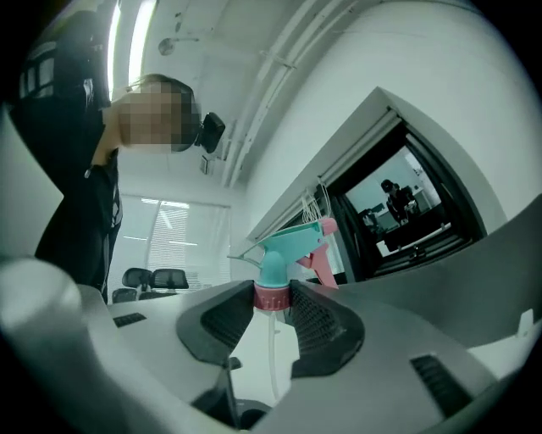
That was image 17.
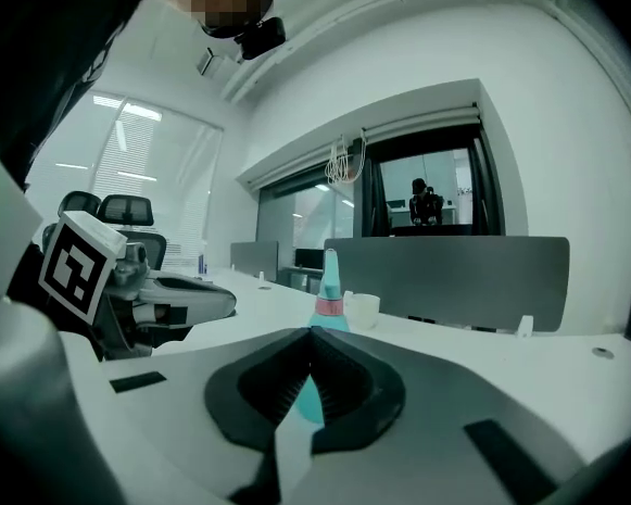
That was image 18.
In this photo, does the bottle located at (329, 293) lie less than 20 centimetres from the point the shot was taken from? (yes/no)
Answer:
yes
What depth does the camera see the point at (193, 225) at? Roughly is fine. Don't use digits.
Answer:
one hundred forty-one centimetres
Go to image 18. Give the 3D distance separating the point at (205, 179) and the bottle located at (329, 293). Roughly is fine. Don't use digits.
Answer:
one hundred ninety-one centimetres
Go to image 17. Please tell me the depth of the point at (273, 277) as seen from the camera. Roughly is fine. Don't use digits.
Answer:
ten centimetres
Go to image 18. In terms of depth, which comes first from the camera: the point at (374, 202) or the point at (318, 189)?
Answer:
the point at (374, 202)
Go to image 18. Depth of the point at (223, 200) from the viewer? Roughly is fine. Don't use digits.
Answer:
one hundred sixty centimetres
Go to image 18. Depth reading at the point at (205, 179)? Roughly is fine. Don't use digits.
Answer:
one hundred forty-four centimetres
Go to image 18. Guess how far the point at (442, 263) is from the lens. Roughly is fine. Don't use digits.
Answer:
thirty-eight centimetres
